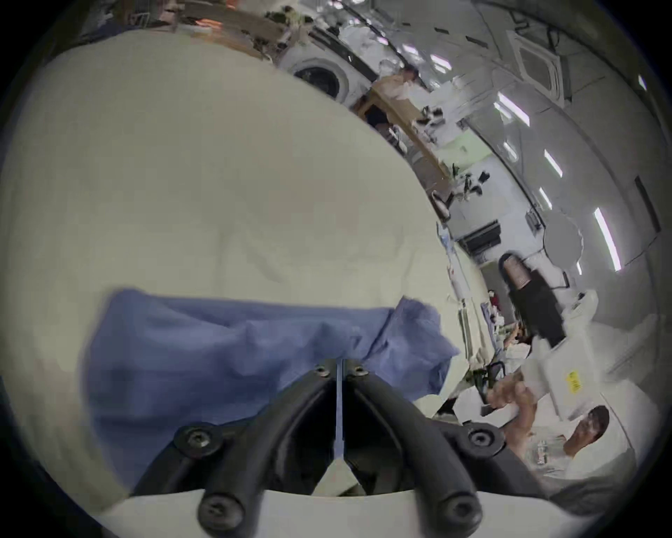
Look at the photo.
Depth estimate for the spot at column 259, row 297, please. Report lengths in centimetres. Return JSON. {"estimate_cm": 16.2}
Say the depth of the spot at column 296, row 224. Report lengths in centimetres. Return JSON. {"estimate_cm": 22.7}
For this image, determine the depth of the spot at column 492, row 297. Report lengths in centimetres. Return JSON. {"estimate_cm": 283.5}
Identify whichever of the spot at column 437, row 106 and the spot at column 214, row 125 lies farther from the camera. Return JSON. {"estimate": "spot at column 437, row 106"}
Give me the depth of the spot at column 278, row 238. Report lengths in centimetres. Return JSON. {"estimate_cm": 20.1}
How much distance separates the camera from the spot at column 285, row 230? Report lengths in centimetres. Return JSON. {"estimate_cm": 21.2}
what's the real distance the spot at column 296, row 224 to the spot at column 278, row 238
Report lengths in centimetres. Return JSON. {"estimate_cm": 3.6}
